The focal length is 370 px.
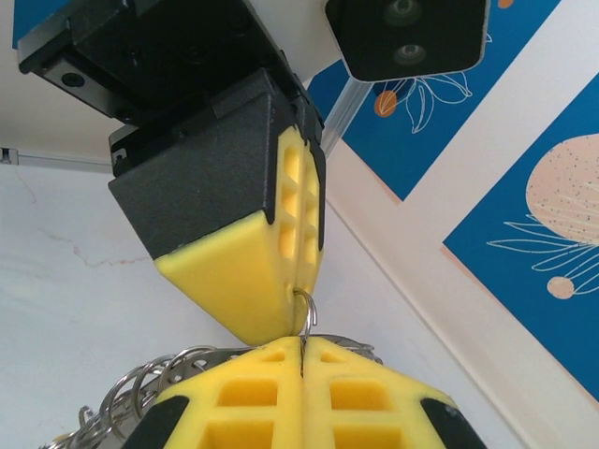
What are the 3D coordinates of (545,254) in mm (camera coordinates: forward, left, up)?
(592, -402, -50)

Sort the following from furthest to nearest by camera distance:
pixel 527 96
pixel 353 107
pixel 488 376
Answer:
pixel 353 107, pixel 488 376, pixel 527 96

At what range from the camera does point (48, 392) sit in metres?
0.338

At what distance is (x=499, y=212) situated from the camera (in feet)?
2.125

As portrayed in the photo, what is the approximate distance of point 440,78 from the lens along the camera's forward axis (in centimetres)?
73.3

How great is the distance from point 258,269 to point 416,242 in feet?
2.390

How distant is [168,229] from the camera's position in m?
0.100

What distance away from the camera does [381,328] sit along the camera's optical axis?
64.0 centimetres

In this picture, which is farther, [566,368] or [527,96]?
[527,96]

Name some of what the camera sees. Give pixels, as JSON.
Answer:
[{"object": "small ring", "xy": [311, 313]}]

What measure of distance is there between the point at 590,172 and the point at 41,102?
0.862m

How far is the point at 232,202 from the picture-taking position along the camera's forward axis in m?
0.095

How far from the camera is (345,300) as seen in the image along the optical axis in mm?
653

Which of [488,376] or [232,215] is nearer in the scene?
[232,215]

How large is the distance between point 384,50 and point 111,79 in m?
0.082

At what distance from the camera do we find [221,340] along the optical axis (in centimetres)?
47.1

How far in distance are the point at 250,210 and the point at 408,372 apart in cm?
58.2

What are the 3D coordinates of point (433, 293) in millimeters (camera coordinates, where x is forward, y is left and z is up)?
(742, -276, -139)
